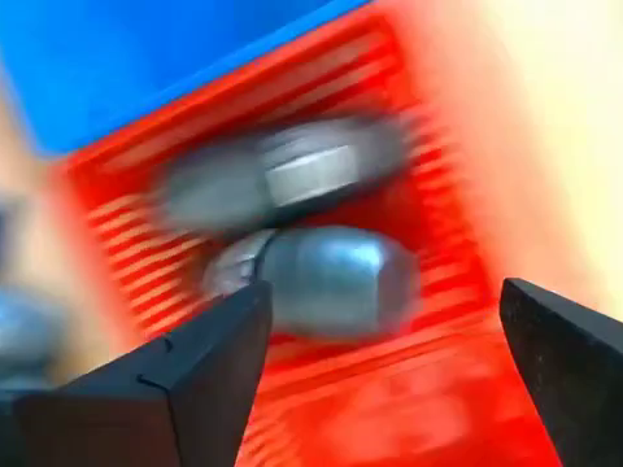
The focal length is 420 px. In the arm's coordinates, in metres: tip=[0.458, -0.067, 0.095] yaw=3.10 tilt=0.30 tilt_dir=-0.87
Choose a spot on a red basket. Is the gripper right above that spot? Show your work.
Red basket: at (414, 400)
Going straight down, the gripper lands at: (411, 266)
Gap right in the picture ~ -0.001 m
Gap up in the picture ~ -0.083 m
Picture right, in the arm's axes = (cos(yaw), sin(yaw)) = (cos(3.10), sin(3.10)) = (-0.999, 0.042)
Picture up, in the arm's axes = (-sin(yaw), cos(yaw)) = (-0.042, -0.999)
Move = gap right * picture right + gap up * picture up = -0.001 * (-0.999, 0.042) + (-0.083) * (-0.042, -0.999) = (0.004, 0.083) m
Target = tip + move = (0.458, -0.067) + (0.004, 0.083) = (0.462, 0.016) m
Length of the move = sqrt(0.004**2 + 0.083**2) = 0.083 m
Lined up (within 0.02 m)? 0.083 >= 0.02, so no
